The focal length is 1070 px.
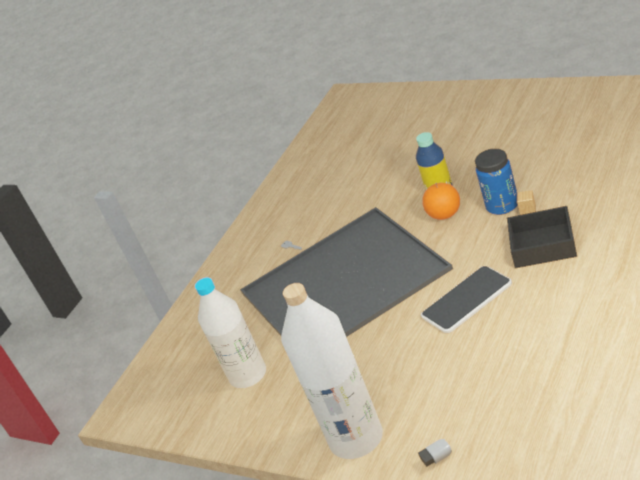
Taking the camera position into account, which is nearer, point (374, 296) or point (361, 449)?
point (361, 449)

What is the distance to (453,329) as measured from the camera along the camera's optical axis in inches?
69.91

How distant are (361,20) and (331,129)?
256.8cm

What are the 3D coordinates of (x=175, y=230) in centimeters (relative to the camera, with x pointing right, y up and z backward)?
(-53.7, 3.5, -396.3)

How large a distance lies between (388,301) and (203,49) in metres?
3.47

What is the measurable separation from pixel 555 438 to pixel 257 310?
25.58 inches

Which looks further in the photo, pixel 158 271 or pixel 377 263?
pixel 158 271

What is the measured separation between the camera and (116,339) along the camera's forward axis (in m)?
3.55

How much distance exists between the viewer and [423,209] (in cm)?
206.5

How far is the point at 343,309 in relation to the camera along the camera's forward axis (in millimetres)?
1901

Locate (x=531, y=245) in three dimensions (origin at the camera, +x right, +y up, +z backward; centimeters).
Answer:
(37.3, -1.0, -188.1)

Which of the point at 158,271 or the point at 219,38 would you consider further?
the point at 219,38

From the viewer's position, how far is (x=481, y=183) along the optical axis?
1946 millimetres

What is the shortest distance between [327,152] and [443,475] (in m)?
0.96

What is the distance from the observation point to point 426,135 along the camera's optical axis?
2.02 metres

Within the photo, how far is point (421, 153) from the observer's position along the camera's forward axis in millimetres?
2029

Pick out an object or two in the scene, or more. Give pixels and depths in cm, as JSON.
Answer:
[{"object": "block", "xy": [526, 202], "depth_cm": 193.0}, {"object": "tray", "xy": [541, 237], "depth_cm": 189.0}]

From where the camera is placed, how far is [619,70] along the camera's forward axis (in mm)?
3892
